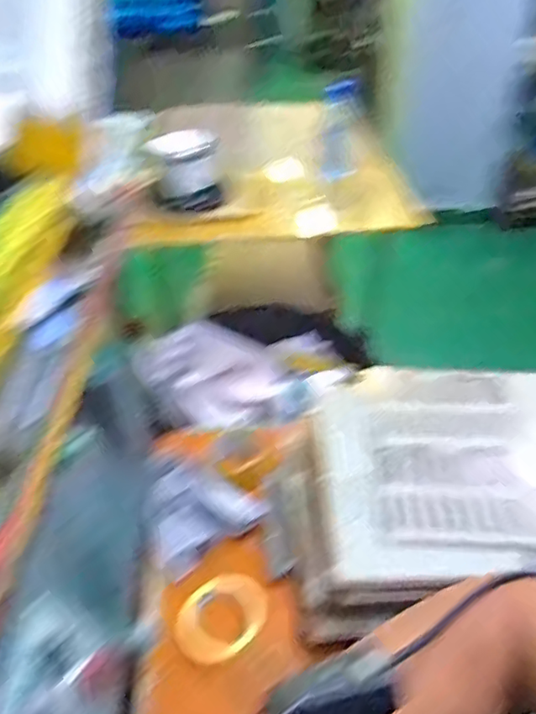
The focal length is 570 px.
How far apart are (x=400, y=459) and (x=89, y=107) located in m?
1.164

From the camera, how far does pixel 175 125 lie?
2480 millimetres

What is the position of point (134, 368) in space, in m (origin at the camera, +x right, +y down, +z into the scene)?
(-0.263, 0.022, 1.130)

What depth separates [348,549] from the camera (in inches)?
26.34

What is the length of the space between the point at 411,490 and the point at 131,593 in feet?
1.257

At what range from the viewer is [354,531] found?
0.690 m

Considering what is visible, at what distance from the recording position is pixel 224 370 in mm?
1186

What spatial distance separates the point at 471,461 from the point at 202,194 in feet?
2.871

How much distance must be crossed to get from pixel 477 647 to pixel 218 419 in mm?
796

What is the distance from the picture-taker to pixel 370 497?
0.733 meters

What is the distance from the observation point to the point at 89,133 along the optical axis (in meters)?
1.425

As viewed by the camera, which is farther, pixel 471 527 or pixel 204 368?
pixel 204 368

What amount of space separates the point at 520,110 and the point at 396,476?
230.3cm

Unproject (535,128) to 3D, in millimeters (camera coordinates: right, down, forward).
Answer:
(1184, -1013, 2528)

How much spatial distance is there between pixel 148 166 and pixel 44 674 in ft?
3.459

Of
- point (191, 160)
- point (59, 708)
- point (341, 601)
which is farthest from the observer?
point (191, 160)

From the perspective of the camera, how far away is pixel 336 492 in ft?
2.414

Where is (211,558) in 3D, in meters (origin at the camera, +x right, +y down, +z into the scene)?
(-0.086, 0.306, 0.868)

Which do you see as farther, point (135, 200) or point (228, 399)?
point (135, 200)

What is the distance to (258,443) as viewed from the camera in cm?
105.7

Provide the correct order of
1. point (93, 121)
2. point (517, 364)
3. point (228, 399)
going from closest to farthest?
1. point (228, 399)
2. point (93, 121)
3. point (517, 364)

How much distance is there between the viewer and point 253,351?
1.302m
